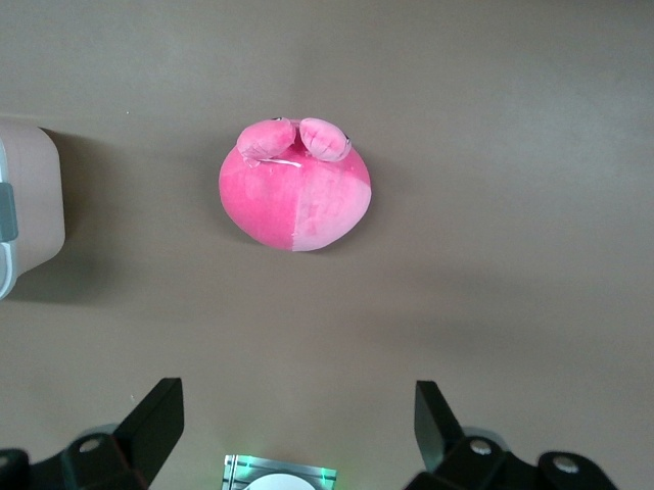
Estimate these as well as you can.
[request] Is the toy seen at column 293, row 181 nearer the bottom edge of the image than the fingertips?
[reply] no
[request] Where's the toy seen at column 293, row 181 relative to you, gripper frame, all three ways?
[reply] 25 millimeters left; 99 millimeters up; 278 millimeters forward
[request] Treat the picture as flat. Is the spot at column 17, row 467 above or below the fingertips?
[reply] below
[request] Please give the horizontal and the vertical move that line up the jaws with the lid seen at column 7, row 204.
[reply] 342 millimeters left; 74 millimeters up
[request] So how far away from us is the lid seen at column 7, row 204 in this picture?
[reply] 432 millimeters
